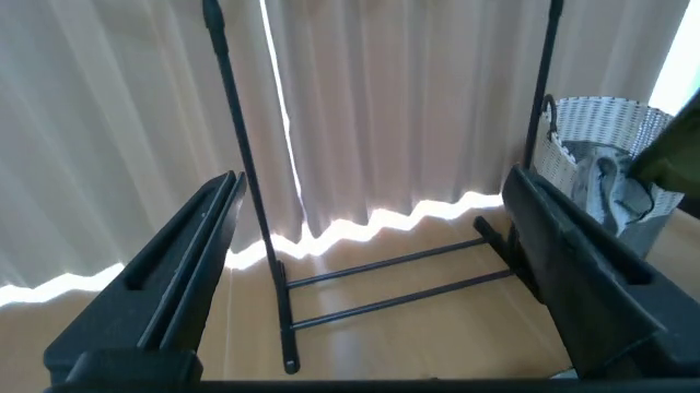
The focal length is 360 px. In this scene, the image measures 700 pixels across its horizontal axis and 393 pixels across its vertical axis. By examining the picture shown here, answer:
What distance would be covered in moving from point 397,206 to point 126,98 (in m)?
0.91

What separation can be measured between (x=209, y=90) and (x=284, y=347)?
717mm

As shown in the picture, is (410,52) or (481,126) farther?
(481,126)

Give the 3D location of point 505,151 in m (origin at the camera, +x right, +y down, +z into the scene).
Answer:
(0.587, -0.160, 1.297)

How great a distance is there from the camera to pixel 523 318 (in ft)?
3.16

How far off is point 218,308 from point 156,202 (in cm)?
38.6

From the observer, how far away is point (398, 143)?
46.00 inches

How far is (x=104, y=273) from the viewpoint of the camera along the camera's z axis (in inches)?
47.50

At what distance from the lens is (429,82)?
110.9cm

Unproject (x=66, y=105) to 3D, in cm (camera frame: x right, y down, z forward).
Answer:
(-73.1, -23.3, 91.8)

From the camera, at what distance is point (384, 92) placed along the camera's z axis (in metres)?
1.08

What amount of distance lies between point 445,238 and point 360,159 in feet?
1.36

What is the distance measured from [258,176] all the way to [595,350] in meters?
1.08

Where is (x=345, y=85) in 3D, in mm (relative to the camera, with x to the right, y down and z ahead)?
(-3, -316, 1027)

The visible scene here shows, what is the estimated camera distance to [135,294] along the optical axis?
0.13 meters

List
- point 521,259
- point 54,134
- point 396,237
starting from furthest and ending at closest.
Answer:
1. point 396,237
2. point 521,259
3. point 54,134

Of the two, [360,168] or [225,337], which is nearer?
[225,337]

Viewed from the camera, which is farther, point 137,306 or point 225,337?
point 225,337

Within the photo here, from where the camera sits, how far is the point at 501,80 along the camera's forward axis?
115.1cm

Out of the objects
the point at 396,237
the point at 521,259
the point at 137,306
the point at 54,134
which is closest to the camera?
the point at 137,306

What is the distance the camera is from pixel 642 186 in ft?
2.32

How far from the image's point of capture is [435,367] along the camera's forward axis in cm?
87.3

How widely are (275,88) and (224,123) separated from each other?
0.593 ft
